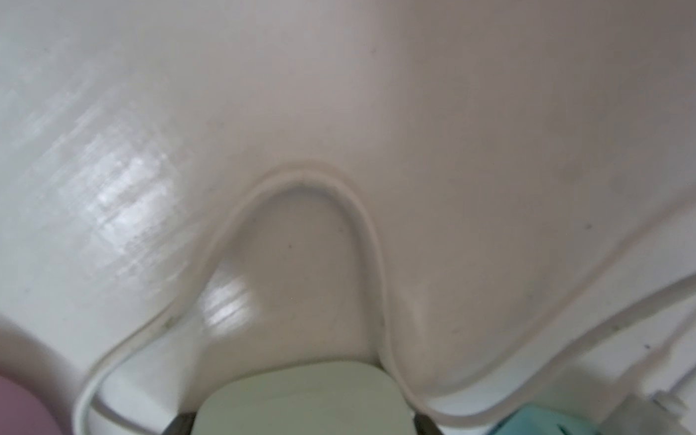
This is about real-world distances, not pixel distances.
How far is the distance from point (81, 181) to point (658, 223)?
125mm

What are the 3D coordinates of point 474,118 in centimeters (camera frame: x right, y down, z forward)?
(2.3, -1.7, 6.8)

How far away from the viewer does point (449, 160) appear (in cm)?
7.1

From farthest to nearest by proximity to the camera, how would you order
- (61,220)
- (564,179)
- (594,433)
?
(594,433) > (564,179) > (61,220)

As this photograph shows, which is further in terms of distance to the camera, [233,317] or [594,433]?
[594,433]

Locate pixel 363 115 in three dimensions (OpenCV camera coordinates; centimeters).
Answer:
(0.2, -1.7, 6.3)

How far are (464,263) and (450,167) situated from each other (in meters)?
0.023

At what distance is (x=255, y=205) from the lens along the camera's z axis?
65 millimetres

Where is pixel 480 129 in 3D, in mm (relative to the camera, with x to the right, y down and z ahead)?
(25, -15, 70)

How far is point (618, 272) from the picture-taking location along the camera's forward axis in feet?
0.307

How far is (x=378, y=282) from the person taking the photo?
0.255ft

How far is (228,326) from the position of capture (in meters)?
0.075

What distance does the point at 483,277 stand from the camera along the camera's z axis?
0.279 feet

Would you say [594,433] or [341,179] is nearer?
[341,179]

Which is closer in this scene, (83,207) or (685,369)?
(83,207)

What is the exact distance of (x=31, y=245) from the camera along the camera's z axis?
5.7 cm

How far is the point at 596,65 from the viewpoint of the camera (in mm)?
70

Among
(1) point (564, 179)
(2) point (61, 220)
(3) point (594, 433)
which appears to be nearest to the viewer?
(2) point (61, 220)

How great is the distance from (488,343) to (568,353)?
0.027 m

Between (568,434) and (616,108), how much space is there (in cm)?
8.8

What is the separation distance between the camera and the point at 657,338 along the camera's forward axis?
0.109 m
